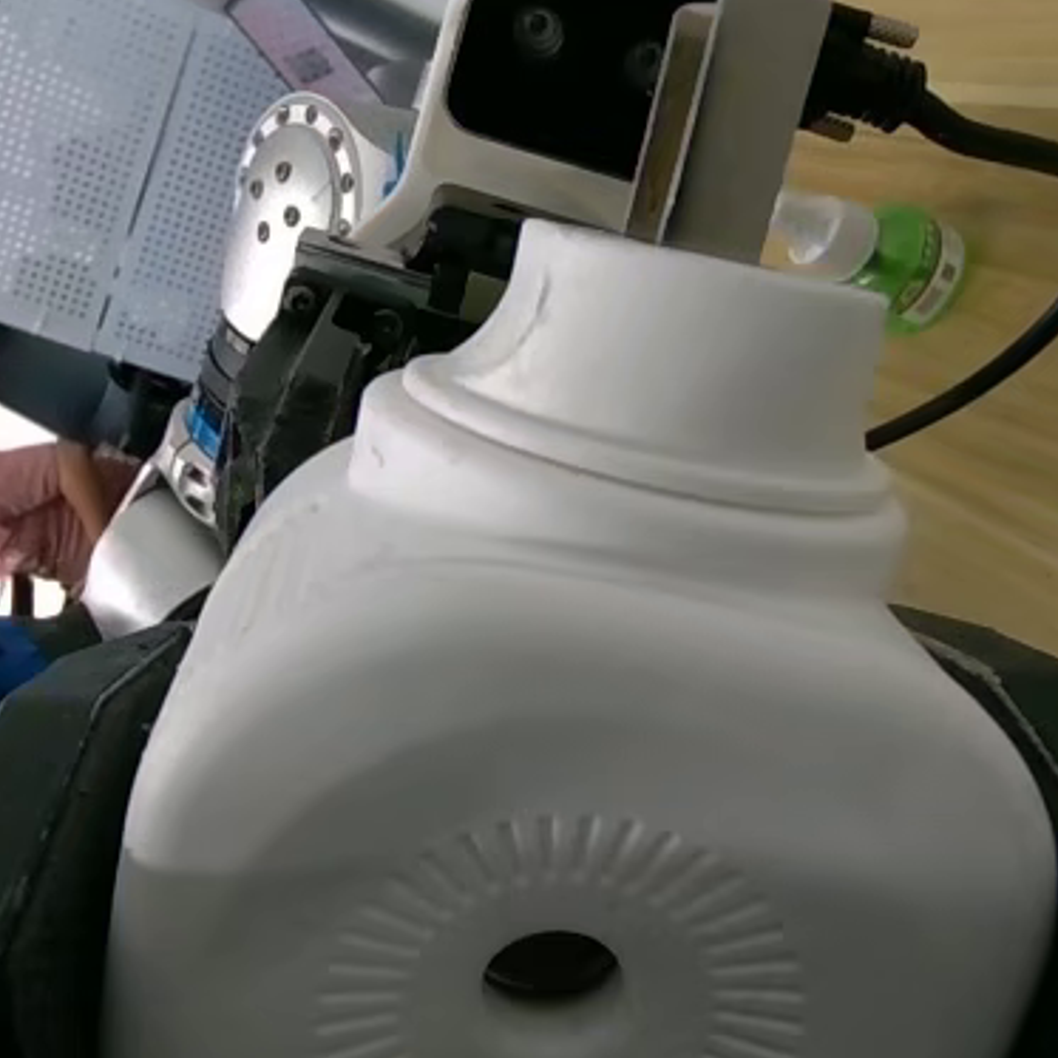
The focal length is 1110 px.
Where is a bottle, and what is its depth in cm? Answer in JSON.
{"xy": [580, 869], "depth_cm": 6.5}
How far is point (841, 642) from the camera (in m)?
0.065
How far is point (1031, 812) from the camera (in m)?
0.066
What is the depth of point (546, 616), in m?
0.062
